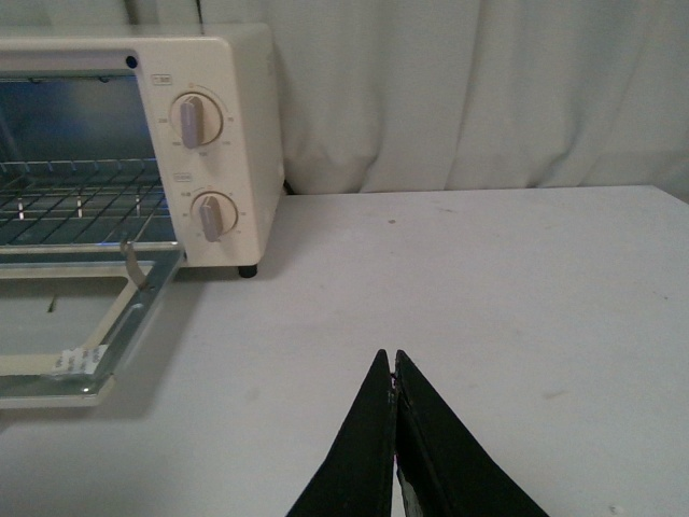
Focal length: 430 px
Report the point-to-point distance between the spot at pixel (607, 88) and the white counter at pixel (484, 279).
29 centimetres
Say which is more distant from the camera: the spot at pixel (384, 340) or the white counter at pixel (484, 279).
The white counter at pixel (484, 279)
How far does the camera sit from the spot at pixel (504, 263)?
42 centimetres
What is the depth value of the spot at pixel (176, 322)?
35 centimetres
